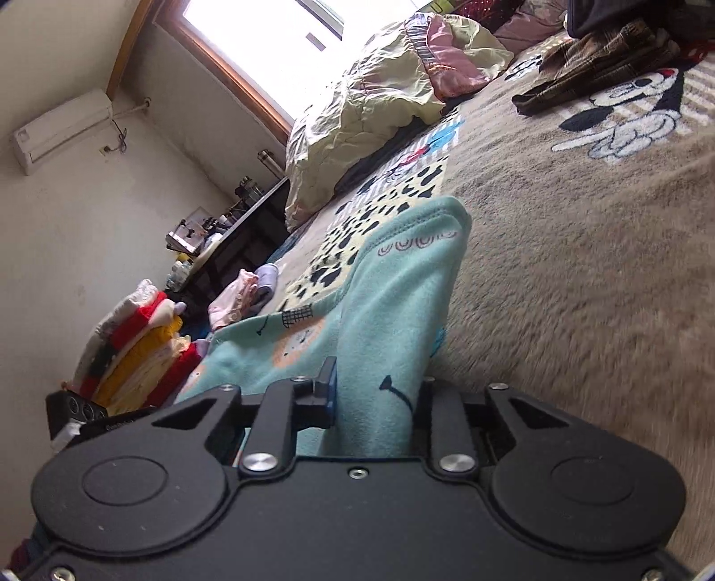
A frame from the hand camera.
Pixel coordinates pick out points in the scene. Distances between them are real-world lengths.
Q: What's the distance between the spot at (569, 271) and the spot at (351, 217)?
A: 472 mm
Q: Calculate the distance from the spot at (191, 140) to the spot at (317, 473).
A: 2623 mm
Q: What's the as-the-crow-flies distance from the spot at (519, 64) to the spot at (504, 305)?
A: 908 mm
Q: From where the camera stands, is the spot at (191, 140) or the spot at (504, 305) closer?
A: the spot at (504, 305)
